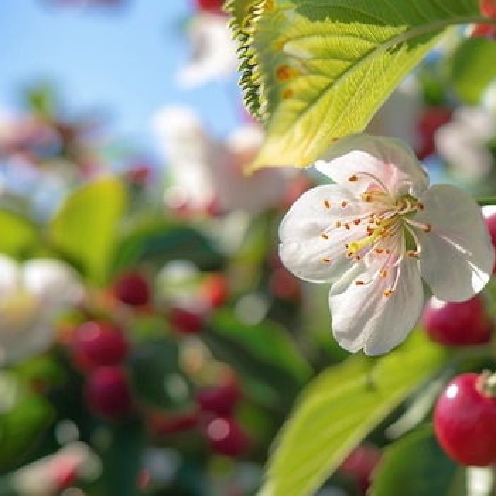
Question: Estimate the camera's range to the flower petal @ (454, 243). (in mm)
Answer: 272 mm

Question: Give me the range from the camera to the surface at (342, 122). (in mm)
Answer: 261 mm

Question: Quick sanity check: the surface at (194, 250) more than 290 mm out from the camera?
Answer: Yep

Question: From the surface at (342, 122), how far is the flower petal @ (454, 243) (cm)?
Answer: 3.2 cm

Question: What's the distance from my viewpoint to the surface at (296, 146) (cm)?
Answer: 26.0 cm

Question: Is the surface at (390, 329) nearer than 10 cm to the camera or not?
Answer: Nope

